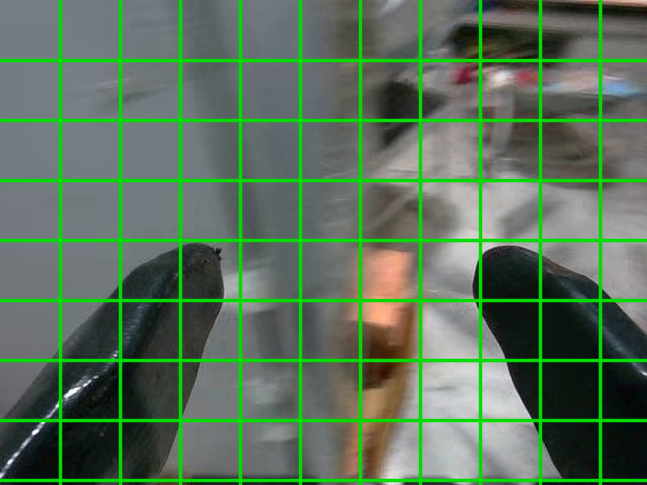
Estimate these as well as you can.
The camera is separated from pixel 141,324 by 6.4 centimetres.
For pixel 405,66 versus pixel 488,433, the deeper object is pixel 405,66.
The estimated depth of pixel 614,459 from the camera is 6.1 centimetres.
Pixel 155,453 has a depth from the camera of 6.9 centimetres.
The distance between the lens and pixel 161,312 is 6.8 centimetres.
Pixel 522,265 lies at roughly 8.7 centimetres from the camera.
